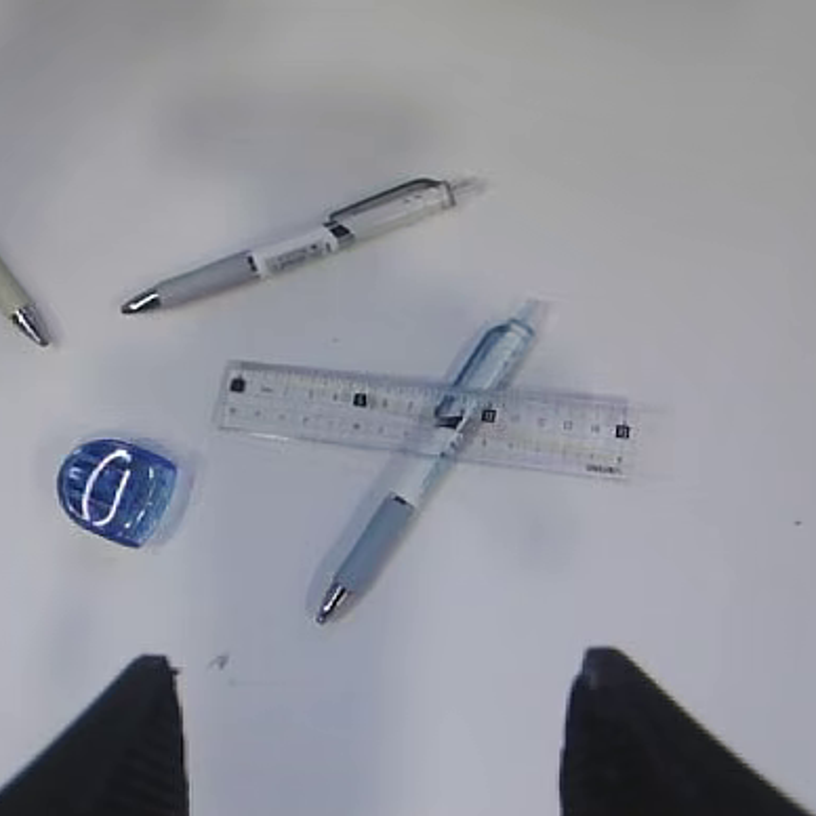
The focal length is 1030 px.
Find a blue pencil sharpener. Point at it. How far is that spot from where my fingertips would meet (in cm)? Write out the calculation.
Where the fingertips would meet: pixel (366, 682), depth ≈ 12.1 cm
Blue pencil sharpener: pixel (125, 493), depth ≈ 38.5 cm
Ahead = object depth - fingertip depth = 38.5 - 12.1 = 26.4 cm
Right of the fingertips ≈ -9.2 cm
Down from the fingertips ≈ -1.5 cm
Distance = sqrt(ahead^2 + right^2 + down^2) = sqrt(26.4^2 + (-9.2)^2 + (-1.5)^2) = 28.0 cm
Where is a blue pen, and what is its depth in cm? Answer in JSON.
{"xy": [427, 463], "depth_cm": 39.0}
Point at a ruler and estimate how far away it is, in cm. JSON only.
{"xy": [427, 417], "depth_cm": 39.5}
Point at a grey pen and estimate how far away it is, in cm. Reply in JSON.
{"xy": [287, 247], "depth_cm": 40.4}
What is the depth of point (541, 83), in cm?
41.9
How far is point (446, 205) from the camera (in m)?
0.410
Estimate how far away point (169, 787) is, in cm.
10.9
